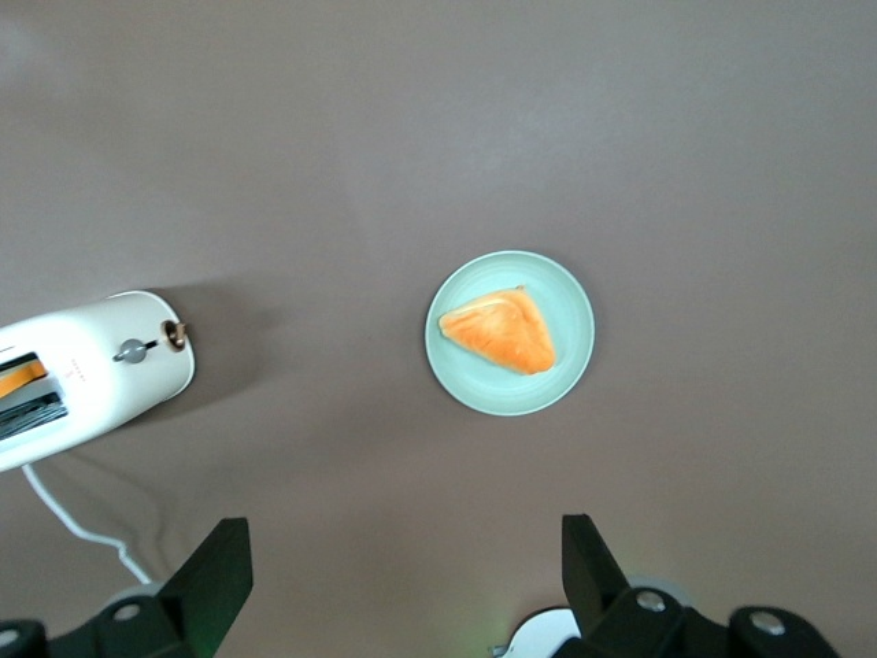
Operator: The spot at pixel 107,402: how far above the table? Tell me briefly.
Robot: Its height is 15.7 centimeters.
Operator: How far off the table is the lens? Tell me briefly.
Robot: The camera is at 63.4 centimeters.
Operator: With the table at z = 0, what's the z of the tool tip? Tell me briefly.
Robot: The drop is 49.2 centimeters.
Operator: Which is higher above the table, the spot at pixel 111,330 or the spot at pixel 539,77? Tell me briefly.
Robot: It's the spot at pixel 111,330.
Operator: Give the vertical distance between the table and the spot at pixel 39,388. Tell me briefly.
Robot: Its height is 15.3 centimeters.
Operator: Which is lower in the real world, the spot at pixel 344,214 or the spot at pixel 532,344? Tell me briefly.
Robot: The spot at pixel 344,214 is lower.
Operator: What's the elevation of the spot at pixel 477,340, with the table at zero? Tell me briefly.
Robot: It's 3.6 centimeters up.
